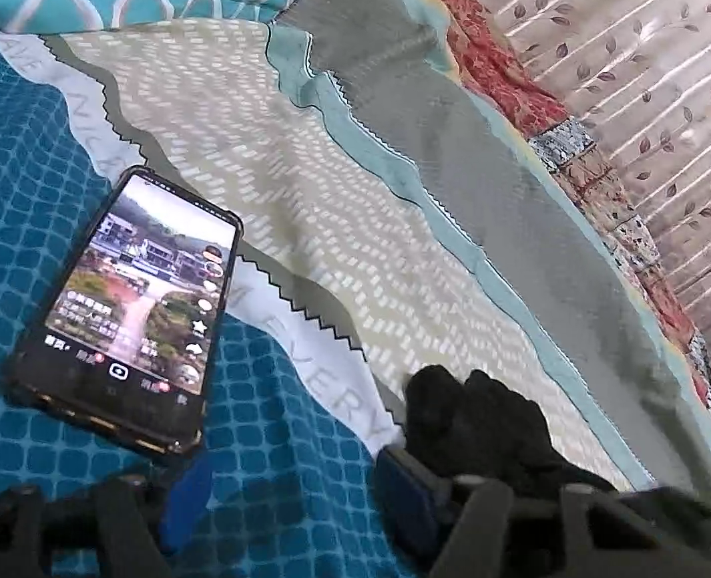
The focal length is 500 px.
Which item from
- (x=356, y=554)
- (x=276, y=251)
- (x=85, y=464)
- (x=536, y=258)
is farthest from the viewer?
(x=536, y=258)

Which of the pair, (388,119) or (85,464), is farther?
(388,119)

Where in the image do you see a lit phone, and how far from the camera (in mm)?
(129,309), 177 mm

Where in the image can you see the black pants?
[481, 423]

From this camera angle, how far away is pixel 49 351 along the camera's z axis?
0.145m

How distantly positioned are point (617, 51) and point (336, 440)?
137.9 cm

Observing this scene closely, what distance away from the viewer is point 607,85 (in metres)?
1.171

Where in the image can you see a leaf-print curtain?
(689, 49)

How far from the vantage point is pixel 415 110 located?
64.3 cm

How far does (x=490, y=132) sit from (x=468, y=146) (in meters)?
0.067

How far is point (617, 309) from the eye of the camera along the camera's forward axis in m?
0.714

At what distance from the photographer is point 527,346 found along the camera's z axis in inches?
19.09

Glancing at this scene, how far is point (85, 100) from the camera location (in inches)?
9.41

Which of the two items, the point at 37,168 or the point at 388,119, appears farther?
the point at 388,119

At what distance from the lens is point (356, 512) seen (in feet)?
0.642

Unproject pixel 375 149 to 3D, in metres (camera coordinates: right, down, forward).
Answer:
(0.024, -0.158, 0.549)

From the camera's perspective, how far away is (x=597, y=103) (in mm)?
1203

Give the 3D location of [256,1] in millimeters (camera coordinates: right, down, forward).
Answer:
(-101, -326, 485)

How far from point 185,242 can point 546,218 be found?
24.35 inches

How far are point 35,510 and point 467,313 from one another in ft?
1.258
